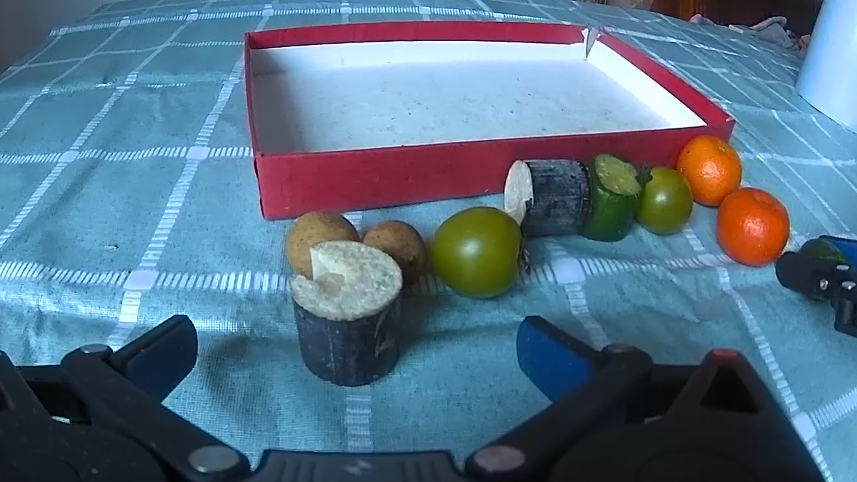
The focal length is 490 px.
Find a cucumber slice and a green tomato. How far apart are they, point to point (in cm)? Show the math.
Cucumber slice: pixel (616, 190), depth: about 20.0 cm
Green tomato: pixel (475, 251), depth: about 16.9 cm
Difference across the image: about 8.0 cm
Depth difference = 20.0 - 16.9 = 3.1 cm
Total distance = sqrt(difference across the image^2 + depth difference^2) = sqrt(8.0^2 + 3.1^2) = 8.6 cm
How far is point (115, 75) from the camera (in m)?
0.38
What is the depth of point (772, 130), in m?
0.34
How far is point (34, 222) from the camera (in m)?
0.21
